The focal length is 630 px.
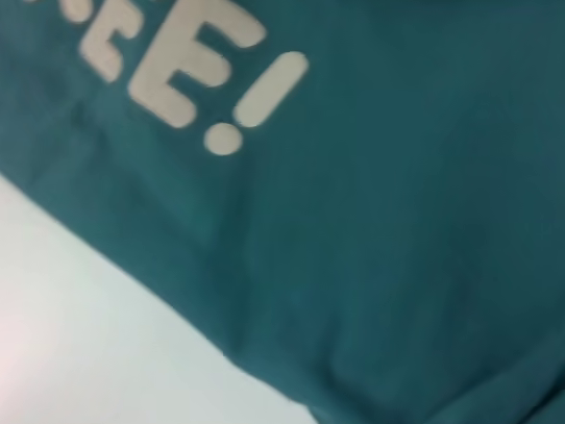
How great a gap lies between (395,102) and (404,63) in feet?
0.05

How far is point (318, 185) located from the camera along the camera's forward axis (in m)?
0.24

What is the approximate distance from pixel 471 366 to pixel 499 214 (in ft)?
0.17

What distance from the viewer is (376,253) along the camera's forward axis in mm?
226

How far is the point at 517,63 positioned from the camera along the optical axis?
0.22 meters

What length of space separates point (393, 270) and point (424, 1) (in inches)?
3.95

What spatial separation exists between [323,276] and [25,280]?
130 mm

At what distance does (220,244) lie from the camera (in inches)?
9.57

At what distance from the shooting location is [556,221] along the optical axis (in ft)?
0.69

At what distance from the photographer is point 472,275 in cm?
21.7

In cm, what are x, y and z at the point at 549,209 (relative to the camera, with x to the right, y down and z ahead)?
(9.0, -0.1, 21.3)

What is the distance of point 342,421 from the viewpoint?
0.22m

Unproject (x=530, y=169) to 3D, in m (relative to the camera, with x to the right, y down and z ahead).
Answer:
(0.085, -0.015, 0.216)

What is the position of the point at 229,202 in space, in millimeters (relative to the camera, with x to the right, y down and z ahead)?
(-20, -4, 244)

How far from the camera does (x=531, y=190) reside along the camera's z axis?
0.707ft

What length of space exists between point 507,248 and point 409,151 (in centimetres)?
4.8

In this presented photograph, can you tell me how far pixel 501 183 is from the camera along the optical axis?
219mm
